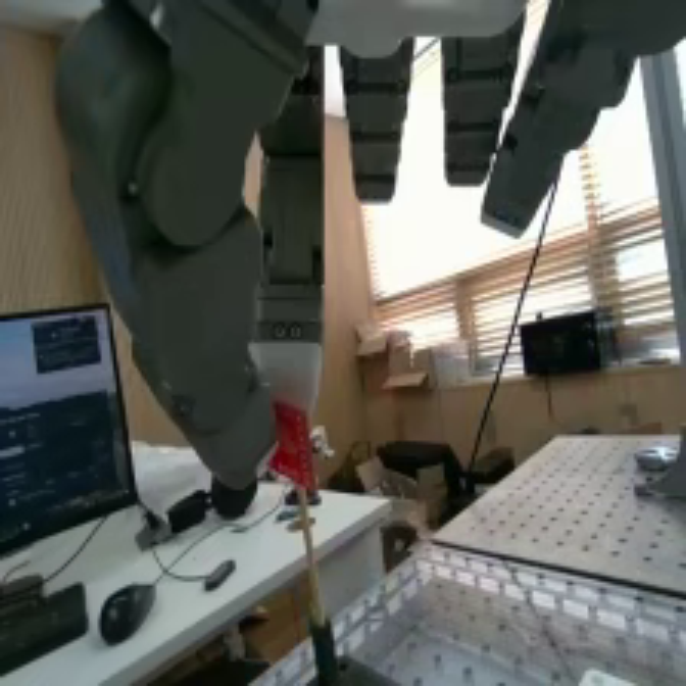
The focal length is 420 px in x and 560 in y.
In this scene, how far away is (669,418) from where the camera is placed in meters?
2.112

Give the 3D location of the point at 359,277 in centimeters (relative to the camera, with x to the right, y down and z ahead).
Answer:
(11.2, -43.9, 378.9)

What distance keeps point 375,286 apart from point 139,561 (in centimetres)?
322.5

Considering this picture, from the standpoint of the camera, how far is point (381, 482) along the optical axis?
2.791m

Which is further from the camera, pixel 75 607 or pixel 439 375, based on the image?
pixel 439 375

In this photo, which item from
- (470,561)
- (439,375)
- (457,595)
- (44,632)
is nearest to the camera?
(457,595)

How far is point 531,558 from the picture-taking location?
405mm

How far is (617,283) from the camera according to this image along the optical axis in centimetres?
234.4

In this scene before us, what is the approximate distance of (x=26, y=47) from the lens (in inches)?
90.23

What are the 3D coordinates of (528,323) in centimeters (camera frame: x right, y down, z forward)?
(111.8, -8.8, 258.6)

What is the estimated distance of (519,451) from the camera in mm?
2686

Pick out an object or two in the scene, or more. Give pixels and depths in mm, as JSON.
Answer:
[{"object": "stick", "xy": [313, 574], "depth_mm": 282}]

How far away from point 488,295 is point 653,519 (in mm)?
2731

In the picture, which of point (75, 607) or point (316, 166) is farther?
point (75, 607)

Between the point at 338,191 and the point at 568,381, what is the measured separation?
2220 millimetres

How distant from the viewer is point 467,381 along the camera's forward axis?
3036 mm

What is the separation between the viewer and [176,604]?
2.063 feet

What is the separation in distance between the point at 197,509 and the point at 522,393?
2.264 meters
